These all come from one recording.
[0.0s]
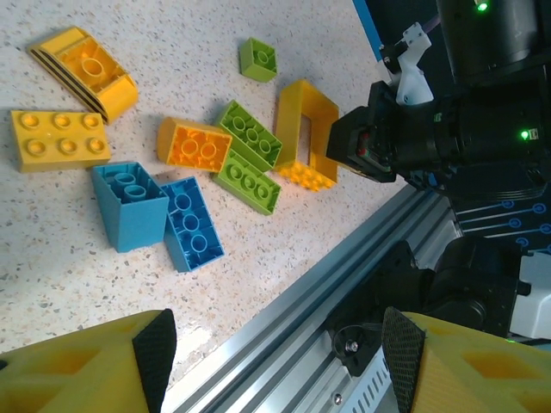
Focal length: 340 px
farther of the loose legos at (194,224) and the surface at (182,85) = surface at (182,85)
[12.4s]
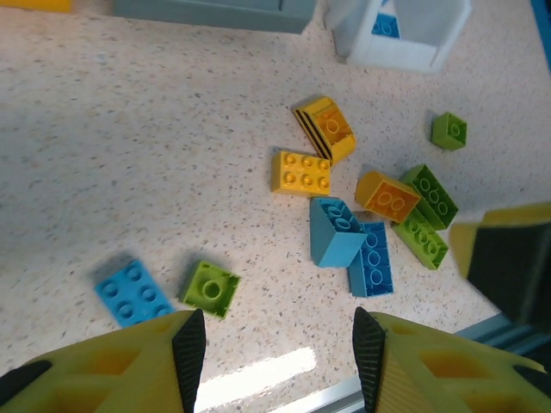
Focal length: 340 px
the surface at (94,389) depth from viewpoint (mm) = 56
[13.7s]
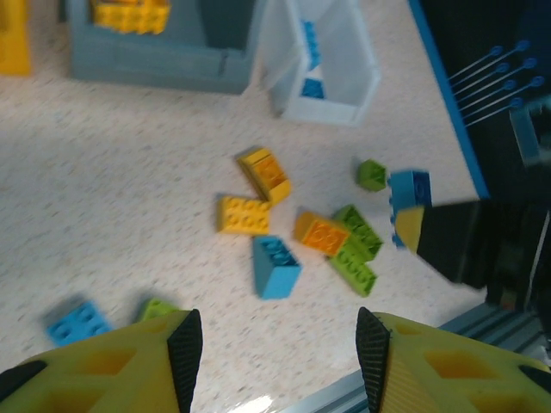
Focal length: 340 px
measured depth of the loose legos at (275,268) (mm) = 295
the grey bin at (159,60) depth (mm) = 276
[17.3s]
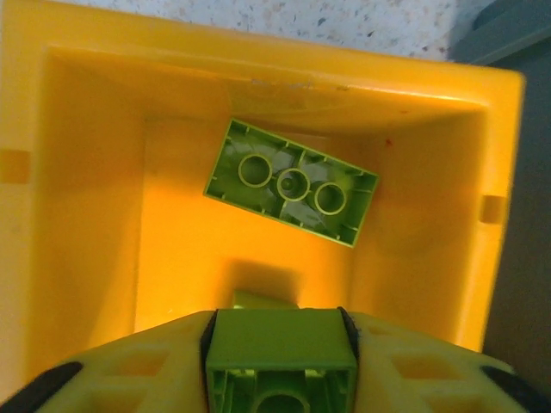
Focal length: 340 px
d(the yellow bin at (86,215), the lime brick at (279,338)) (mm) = 62
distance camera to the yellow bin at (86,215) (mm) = 92
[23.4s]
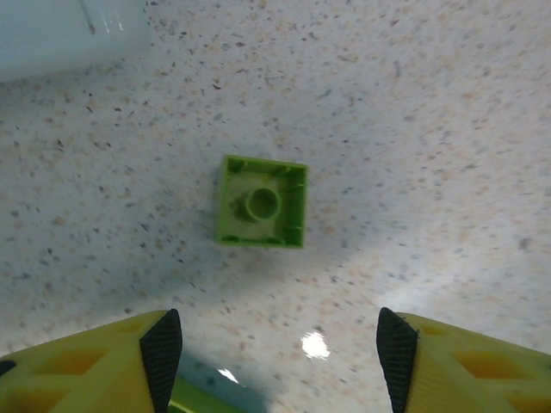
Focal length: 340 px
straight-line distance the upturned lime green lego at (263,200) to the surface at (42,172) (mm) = 81
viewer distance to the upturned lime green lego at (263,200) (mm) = 125
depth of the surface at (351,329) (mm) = 154
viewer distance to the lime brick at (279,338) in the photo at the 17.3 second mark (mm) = 76
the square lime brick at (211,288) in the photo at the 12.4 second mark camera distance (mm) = 233
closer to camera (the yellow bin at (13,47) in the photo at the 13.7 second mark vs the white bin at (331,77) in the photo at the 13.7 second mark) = yellow bin
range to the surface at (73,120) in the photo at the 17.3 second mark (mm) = 79
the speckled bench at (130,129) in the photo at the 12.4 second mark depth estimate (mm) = 246
